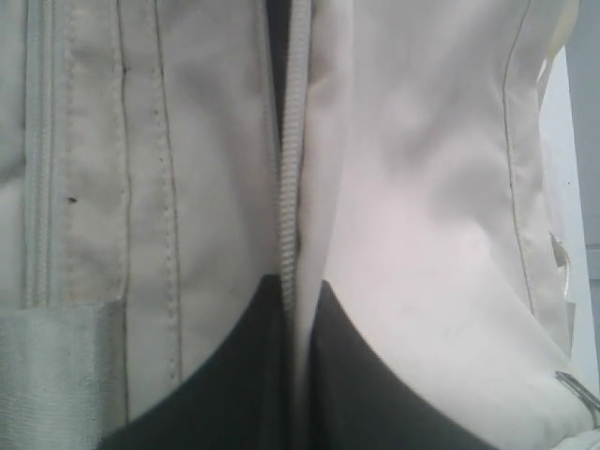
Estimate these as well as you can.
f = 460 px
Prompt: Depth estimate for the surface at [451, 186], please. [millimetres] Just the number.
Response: 276

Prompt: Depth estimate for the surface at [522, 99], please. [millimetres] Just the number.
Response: 309

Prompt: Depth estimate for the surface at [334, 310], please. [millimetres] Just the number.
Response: 101

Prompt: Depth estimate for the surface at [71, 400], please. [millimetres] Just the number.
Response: 128

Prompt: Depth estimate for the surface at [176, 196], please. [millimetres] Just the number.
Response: 150

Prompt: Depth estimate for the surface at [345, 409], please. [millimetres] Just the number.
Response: 68

